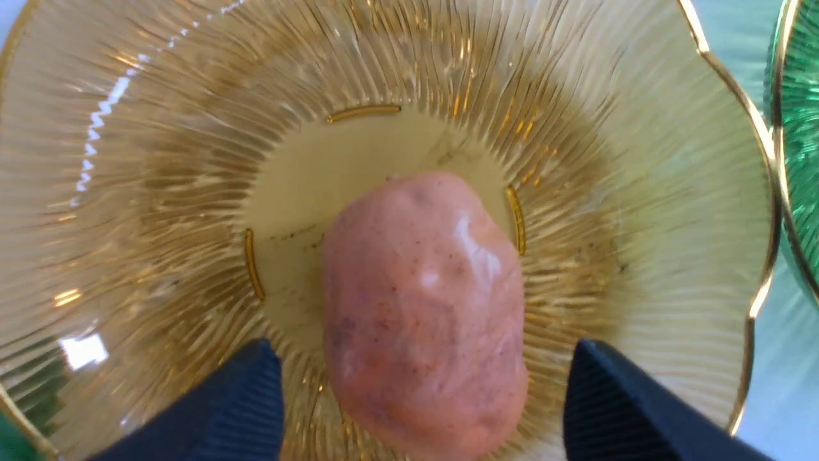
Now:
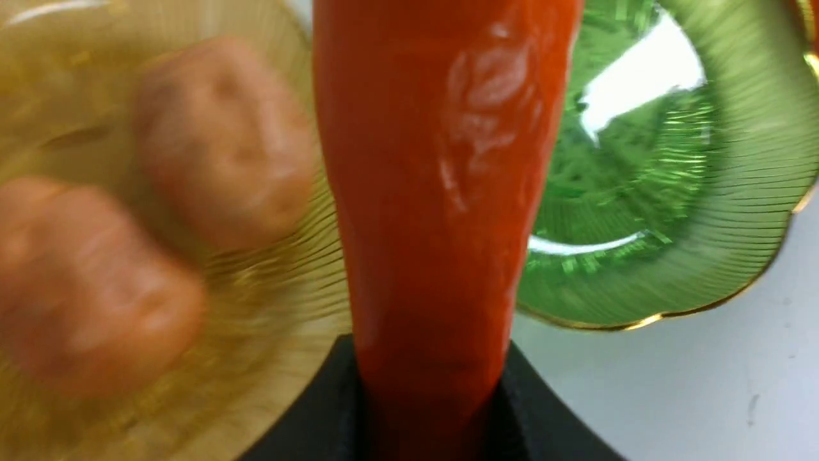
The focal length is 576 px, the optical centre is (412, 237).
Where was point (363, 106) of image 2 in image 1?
moved
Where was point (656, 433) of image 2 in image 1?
out of view
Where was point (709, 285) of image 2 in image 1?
out of view
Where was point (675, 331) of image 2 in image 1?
out of view
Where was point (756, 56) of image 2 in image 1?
out of view
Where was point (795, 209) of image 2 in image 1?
out of view
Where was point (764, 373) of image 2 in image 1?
out of view
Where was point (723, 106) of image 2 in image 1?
out of view
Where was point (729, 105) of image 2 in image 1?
out of view
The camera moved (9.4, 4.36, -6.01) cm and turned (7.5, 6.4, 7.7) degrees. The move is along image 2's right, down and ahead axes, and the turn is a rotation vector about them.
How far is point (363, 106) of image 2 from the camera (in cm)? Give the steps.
Match in image 1: it moved, so can't triangulate
Depth by eye ≈ 7.0 cm
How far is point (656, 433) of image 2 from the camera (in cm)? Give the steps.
Match in image 1: out of view, so can't triangulate
Depth by eye ≈ 30.4 cm
